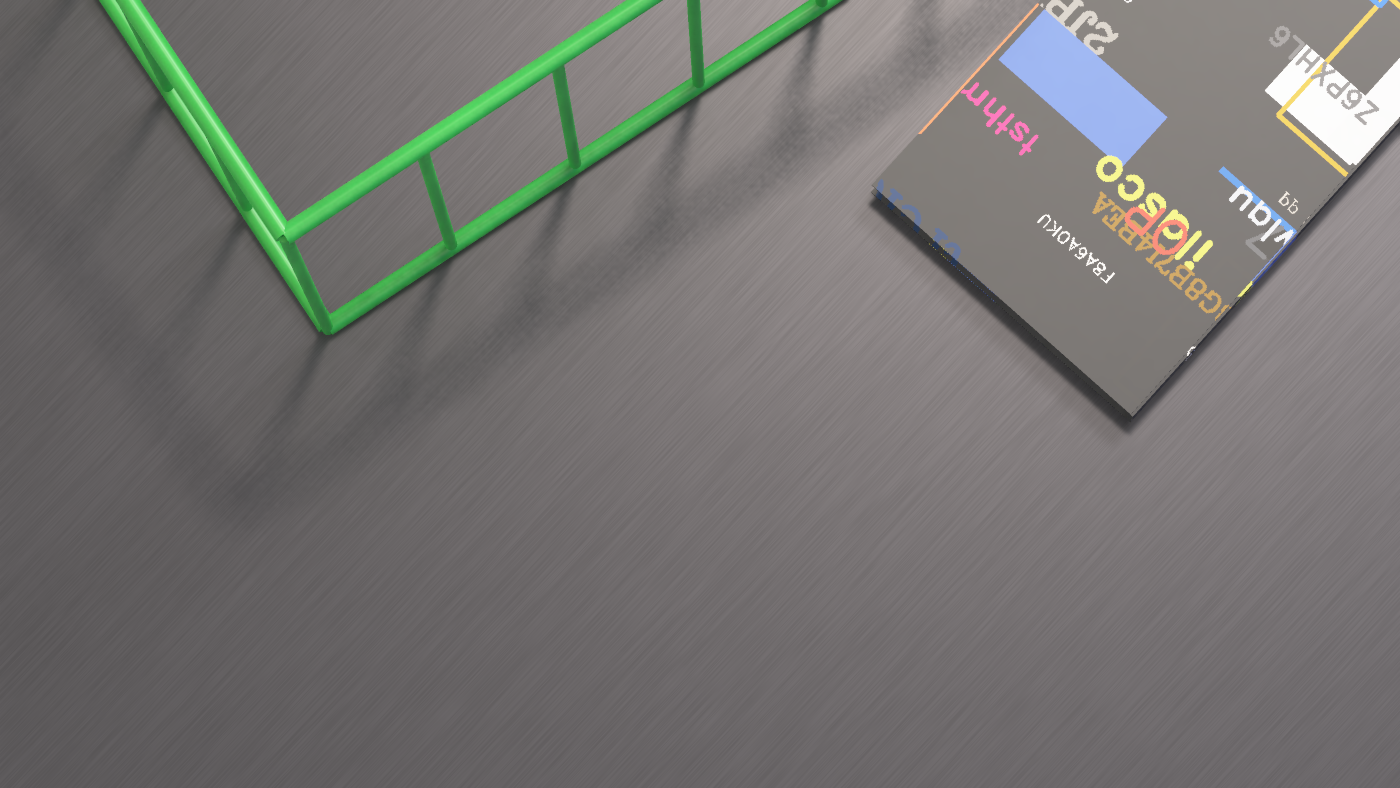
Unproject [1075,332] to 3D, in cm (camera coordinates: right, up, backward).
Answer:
(12.8, 2.1, -210.8)

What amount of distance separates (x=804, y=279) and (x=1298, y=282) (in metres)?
0.170

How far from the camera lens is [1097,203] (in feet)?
6.936

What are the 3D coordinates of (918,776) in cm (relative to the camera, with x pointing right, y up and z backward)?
(7.5, -13.0, -210.2)

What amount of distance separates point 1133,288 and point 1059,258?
1.07 inches

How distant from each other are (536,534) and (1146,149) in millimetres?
248

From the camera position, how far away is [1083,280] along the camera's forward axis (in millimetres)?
2110

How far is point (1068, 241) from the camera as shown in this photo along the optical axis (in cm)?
211.2

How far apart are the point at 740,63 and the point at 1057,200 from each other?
120 mm

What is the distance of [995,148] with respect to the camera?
6.946 feet

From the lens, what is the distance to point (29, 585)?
2.115m

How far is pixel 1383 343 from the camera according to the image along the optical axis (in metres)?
2.121

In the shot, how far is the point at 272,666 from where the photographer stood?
2.110 m

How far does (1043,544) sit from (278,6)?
1.065ft

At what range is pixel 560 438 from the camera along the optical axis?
212.0 centimetres

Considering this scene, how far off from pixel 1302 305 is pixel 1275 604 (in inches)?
4.10

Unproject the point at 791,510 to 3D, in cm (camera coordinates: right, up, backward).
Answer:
(3.1, -4.0, -211.5)

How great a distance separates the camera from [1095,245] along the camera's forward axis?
2.112 m
